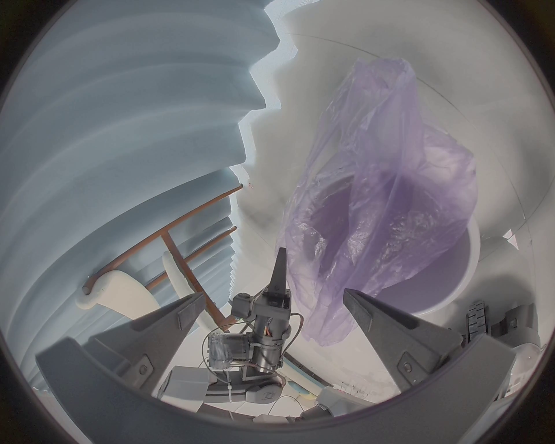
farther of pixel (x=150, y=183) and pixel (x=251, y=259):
Pixel (x=251, y=259)
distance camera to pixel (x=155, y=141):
285 millimeters
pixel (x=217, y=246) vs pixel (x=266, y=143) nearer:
Pixel (x=266, y=143)
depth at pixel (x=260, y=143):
470 millimeters
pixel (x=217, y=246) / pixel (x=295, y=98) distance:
821 millimeters
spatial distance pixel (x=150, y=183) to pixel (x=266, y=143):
364 millimeters
